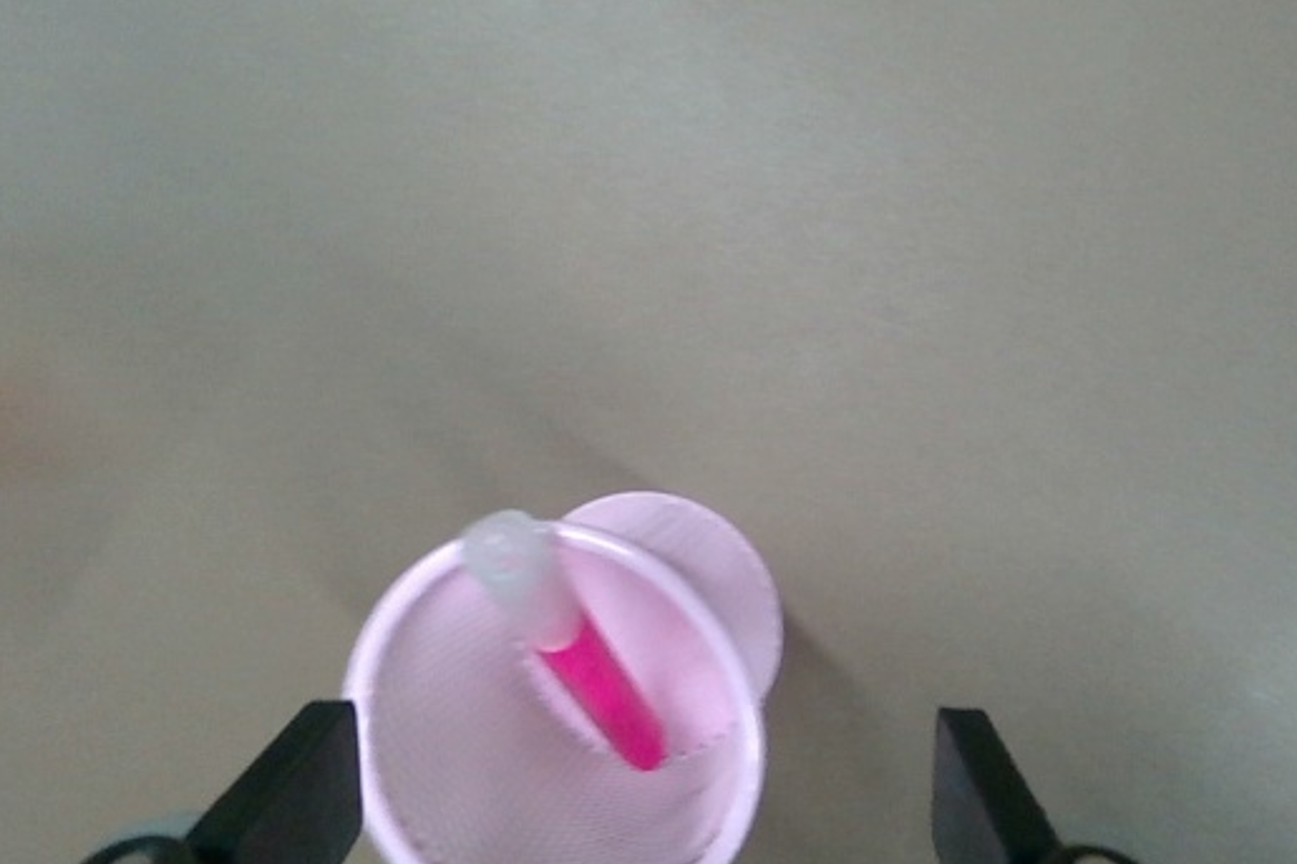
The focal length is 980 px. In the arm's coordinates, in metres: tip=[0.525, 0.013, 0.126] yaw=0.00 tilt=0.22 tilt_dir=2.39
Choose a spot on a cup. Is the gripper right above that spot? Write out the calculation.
Cup: pixel (439, 794)
Spot straight below the gripper: (739, 643)
Offset right in the picture ≈ -0.063 m
Offset up in the picture ≈ -0.026 m
Picture right, in the arm's axes = (cos(yaw), sin(yaw)) = (cos(0.00), sin(0.00)) = (1.000, 0.000)
Picture up, in the arm's axes = (-sin(yaw), cos(yaw)) = (0.000, 1.000)
Move = offset right * picture right + offset up * picture up = -0.063 * (1.000, 0.000) + (-0.026) * (0.000, 1.000) = (-0.063, -0.026) m
New position = tip + move = (0.525, 0.013) + (-0.063, -0.026) = (0.462, -0.013) m
Length of the move = sqrt((-0.063)^2 + (-0.026)^2) = 0.068 m
Lined up (within 0.02 m)? 0.068 >= 0.02, so no
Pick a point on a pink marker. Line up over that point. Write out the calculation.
Pink marker: pixel (595, 681)
Spot straight below the gripper: (739, 643)
Offset right in the picture ≈ -0.027 m
Offset up in the picture ≈ -0.001 m
Picture right, in the arm's axes = (cos(yaw), sin(yaw)) = (cos(0.00), sin(0.00)) = (1.000, 0.000)
Picture up, in the arm's axes = (-sin(yaw), cos(yaw)) = (0.000, 1.000)
Move = offset right * picture right + offset up * picture up = -0.027 * (1.000, 0.000) + (-0.001) * (0.000, 1.000) = (-0.027, -0.001) m
New position = tip + move = (0.525, 0.013) + (-0.027, -0.001) = (0.498, 0.012) m
Length of the move = sqrt((-0.027)^2 + (-0.001)^2) = 0.027 m
Lined up to begin with (within 0.02 m)? 0.027 >= 0.02, so no
